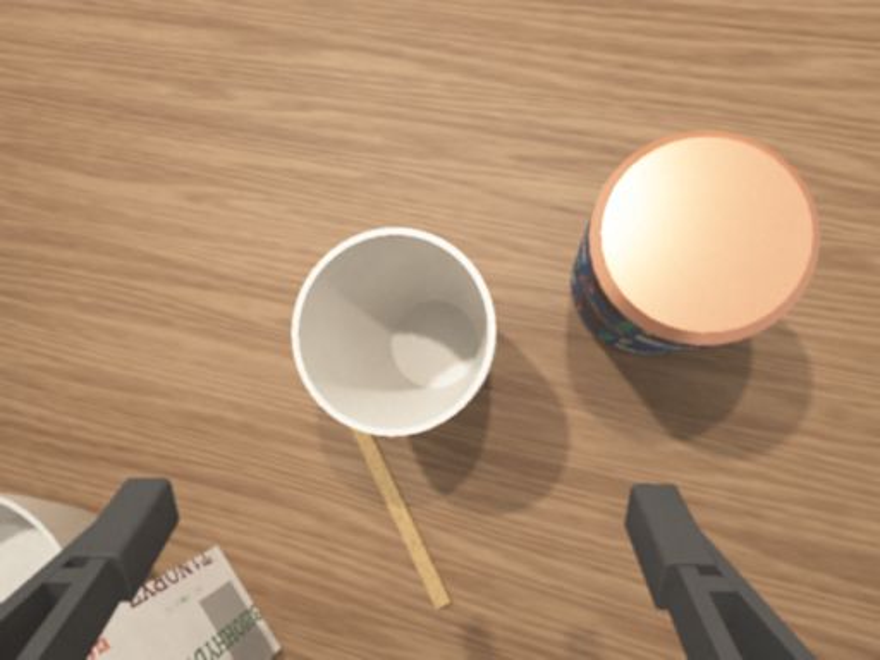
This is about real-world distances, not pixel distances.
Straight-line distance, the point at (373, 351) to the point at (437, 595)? 13.1 cm
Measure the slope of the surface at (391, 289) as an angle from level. 79 deg
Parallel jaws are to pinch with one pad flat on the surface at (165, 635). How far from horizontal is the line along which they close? 0 deg
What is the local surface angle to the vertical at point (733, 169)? 90 deg
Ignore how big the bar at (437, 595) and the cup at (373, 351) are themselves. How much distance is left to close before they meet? 2.6 cm
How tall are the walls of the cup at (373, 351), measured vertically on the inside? 9.7 cm
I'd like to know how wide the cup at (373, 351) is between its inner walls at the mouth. 7.3 cm
